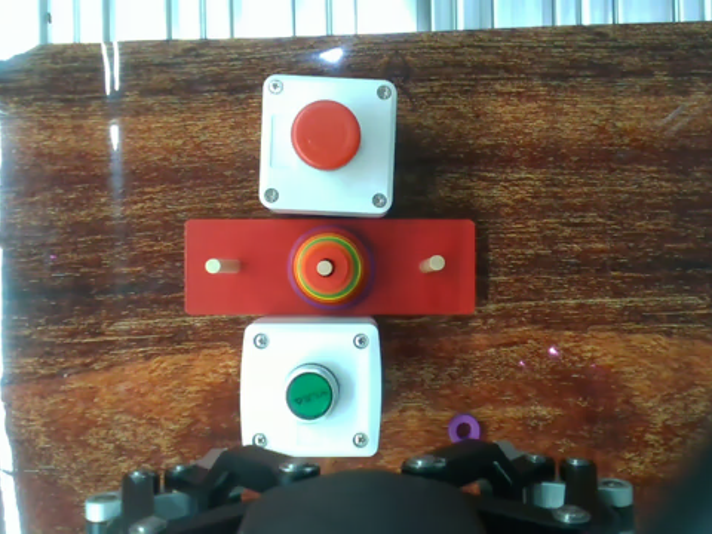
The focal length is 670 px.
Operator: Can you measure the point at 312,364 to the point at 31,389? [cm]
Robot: 19.9
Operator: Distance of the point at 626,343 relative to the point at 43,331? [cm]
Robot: 36.9
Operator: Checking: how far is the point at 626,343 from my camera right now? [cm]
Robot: 42.7
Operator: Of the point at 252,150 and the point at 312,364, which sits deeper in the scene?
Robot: point at 252,150
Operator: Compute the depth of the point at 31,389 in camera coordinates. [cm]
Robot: 42.9
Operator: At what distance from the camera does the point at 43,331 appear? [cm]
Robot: 42.8
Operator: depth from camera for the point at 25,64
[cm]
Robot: 42.7
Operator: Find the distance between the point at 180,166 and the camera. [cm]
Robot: 42.8
